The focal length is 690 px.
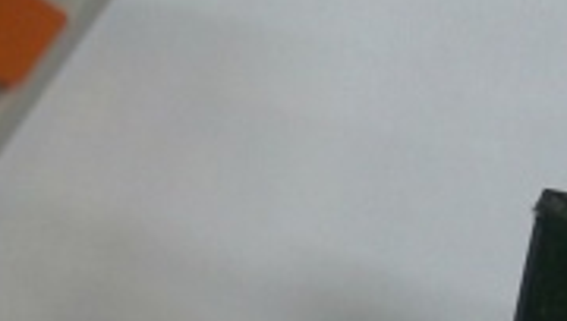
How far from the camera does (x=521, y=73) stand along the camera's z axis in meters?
0.244

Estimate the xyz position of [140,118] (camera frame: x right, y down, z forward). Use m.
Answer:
(-0.048, -0.014, 0.224)

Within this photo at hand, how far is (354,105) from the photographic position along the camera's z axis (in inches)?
9.11

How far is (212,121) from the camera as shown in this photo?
0.736 ft

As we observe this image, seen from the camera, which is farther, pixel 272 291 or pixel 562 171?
pixel 562 171

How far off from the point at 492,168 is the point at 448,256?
0.036 m

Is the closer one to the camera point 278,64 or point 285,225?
point 285,225

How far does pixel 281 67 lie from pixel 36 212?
98 mm

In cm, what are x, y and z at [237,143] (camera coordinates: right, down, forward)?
(-1.5, -0.5, 21.9)

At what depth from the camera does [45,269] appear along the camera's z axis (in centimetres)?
18.5

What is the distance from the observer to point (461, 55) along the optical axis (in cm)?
24.9

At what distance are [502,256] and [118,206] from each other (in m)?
0.109

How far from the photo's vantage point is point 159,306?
18.0 centimetres

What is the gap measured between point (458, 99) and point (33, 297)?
0.148 metres

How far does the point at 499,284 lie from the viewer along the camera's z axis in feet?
0.627

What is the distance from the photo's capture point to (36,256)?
0.617ft

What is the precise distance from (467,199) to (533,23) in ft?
0.283

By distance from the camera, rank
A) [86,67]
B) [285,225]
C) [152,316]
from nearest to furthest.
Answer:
[152,316] < [285,225] < [86,67]

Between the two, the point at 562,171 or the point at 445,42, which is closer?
the point at 562,171

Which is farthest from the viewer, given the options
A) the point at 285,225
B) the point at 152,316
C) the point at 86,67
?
the point at 86,67

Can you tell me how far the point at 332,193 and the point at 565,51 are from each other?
103 mm

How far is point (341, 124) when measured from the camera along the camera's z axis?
0.226m

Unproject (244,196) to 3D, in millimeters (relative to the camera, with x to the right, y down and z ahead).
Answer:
(-12, 11, 205)
